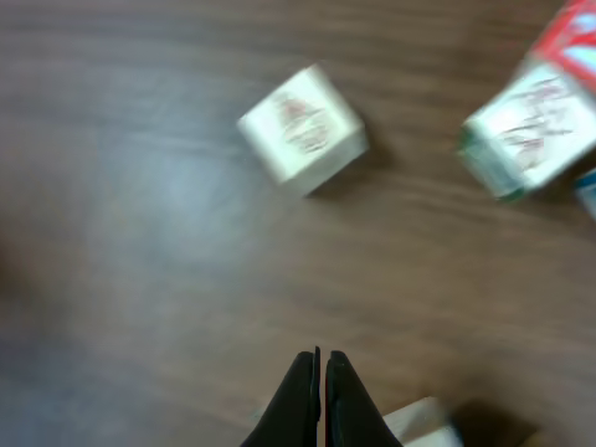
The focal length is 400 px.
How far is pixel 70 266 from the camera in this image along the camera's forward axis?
18.4 cm

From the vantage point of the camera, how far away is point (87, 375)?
0.582 feet

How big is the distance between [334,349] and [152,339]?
0.077 m

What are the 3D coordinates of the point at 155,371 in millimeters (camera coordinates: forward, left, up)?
(171, 59, -62)

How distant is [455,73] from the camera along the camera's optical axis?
0.154 metres

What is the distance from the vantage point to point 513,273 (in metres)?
0.143

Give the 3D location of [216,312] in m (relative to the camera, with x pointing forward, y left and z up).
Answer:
(0.167, 0.033, -0.036)

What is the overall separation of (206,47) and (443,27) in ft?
0.331

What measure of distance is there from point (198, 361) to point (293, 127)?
0.102m

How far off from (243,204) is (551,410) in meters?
0.138

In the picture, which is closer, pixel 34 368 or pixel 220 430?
pixel 220 430

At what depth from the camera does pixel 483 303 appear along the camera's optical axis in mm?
144

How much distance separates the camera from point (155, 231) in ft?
0.579

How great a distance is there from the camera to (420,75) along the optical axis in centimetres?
15.7

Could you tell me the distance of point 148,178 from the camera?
0.590 feet

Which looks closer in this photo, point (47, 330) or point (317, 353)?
point (317, 353)

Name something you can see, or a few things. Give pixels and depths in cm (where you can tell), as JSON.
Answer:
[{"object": "single pale cube", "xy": [302, 128], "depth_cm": 13.5}, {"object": "corner cube", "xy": [426, 421]}]

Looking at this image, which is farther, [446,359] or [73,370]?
[73,370]
